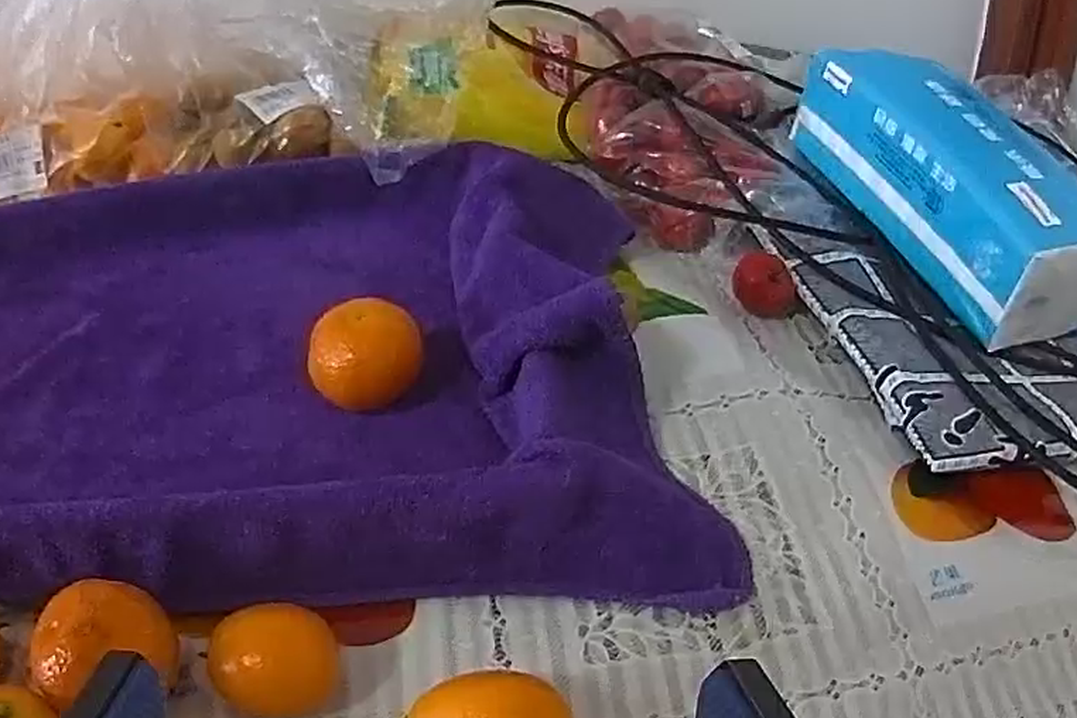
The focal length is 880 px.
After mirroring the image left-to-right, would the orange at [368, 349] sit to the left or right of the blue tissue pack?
right

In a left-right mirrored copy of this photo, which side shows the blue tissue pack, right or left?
left

